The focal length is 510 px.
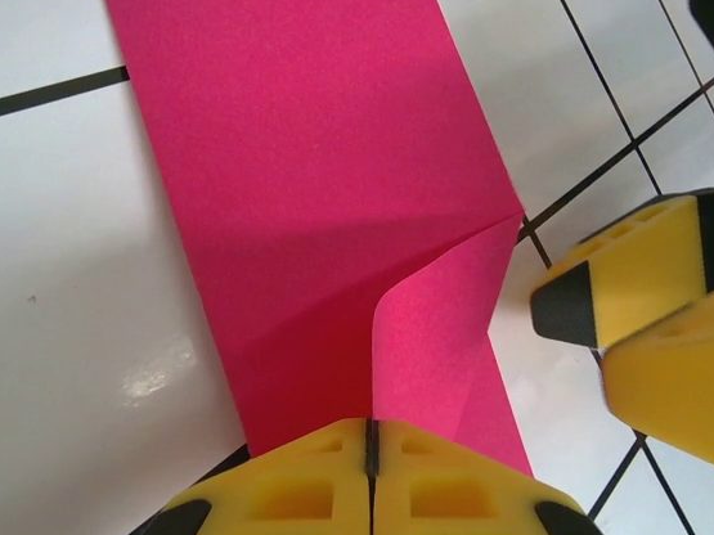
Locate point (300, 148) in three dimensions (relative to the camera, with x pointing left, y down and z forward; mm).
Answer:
(17, -35, 151)

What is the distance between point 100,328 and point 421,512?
8.6 centimetres

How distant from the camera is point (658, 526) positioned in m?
0.20

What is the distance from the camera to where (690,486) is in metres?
0.22

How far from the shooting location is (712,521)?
8.72 inches

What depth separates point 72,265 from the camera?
11.8cm

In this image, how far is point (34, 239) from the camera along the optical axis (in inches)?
4.52

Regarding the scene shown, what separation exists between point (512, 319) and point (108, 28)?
0.510 ft

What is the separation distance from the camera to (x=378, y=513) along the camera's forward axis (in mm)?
61

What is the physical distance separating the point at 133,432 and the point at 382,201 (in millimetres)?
95

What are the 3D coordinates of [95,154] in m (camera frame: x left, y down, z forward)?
(0.064, -0.028, 0.125)

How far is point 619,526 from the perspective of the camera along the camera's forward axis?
19.2 centimetres

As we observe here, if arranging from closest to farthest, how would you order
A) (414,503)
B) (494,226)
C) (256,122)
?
(414,503), (256,122), (494,226)

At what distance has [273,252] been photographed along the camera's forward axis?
0.460ft

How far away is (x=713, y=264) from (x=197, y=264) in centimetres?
15.6

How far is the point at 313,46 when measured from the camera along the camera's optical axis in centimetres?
16.1

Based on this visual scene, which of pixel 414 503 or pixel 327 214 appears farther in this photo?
pixel 327 214

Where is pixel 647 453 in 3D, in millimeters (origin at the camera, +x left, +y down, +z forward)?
(-121, 77, 208)

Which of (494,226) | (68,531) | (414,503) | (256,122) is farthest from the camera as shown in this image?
(494,226)

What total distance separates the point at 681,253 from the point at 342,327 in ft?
0.36

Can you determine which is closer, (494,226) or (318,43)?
(318,43)

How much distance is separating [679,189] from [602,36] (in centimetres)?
9.0
